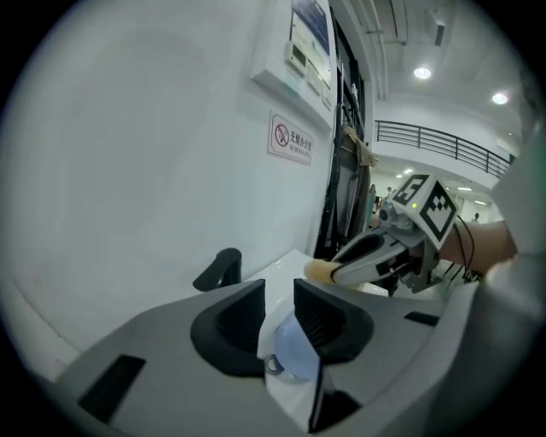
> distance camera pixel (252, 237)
About 35.0cm.
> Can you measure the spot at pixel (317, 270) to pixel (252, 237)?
About 21.4cm.
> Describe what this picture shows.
A fisheye view from a gripper shows its black ridged fingers near a pale, rounded object, with a white wall bearing a no-smoking sign on the left and a second gripper carrying a cube of black-and-white markers on the right.
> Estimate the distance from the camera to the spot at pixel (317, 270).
About 17.5cm.
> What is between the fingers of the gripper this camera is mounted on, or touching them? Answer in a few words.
A pale bluish-white rounded object
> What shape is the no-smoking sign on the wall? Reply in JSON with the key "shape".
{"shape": "rectangle"}
